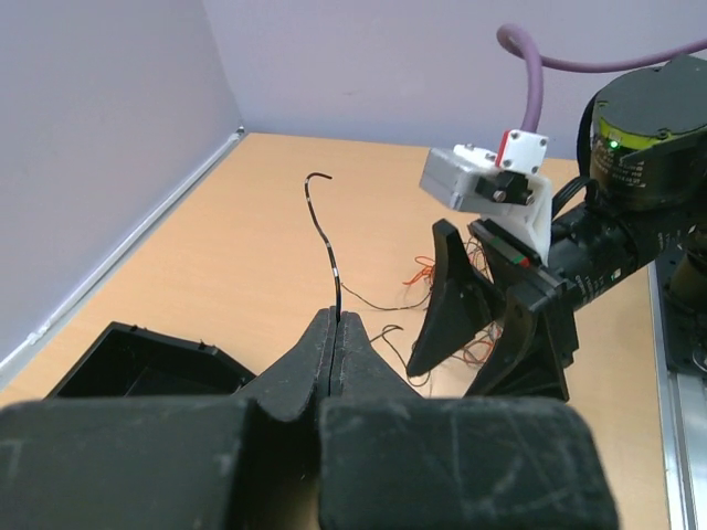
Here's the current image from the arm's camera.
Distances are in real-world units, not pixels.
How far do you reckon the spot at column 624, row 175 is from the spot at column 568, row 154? The 3D distance between the spot at column 624, row 175 and the spot at column 568, row 154 comes to 21.4 inches.
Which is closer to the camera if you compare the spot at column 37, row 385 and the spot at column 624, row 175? Of the spot at column 37, row 385 and the spot at column 624, row 175, nearest the camera position is the spot at column 624, row 175.
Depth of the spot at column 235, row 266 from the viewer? The distance between the camera and the spot at column 235, row 266 comes out to 24.2 inches.
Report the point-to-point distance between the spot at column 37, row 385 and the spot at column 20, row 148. A string stretched from the spot at column 37, row 385 to the spot at column 20, row 148 would measure 11.4 inches.
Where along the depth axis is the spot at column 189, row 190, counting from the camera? Looking through the camera, the spot at column 189, row 190 is about 30.9 inches away.
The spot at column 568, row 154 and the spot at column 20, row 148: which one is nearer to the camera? Weighing the spot at column 568, row 154 against the spot at column 20, row 148 for camera distance, the nearer is the spot at column 20, row 148.
